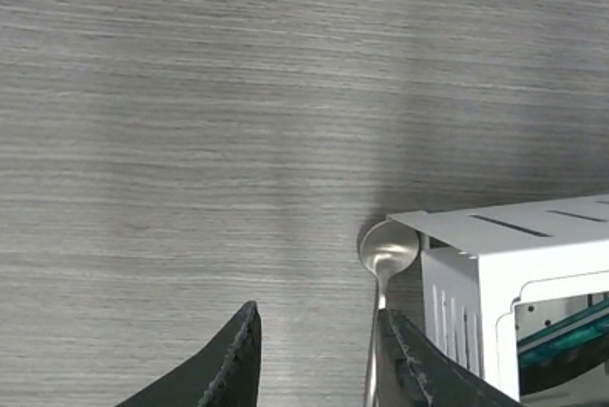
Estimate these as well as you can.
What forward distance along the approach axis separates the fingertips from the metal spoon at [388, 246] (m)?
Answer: ~0.118 m
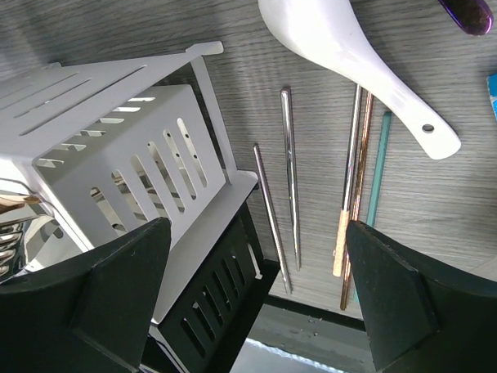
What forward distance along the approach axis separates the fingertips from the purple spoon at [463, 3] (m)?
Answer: ~0.061 m
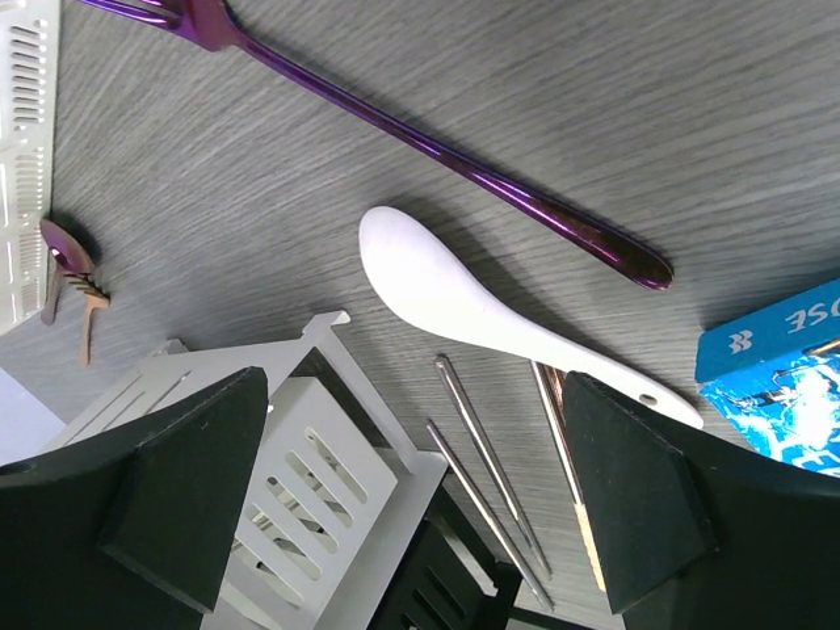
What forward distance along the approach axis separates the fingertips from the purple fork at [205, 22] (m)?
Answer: ~0.092 m
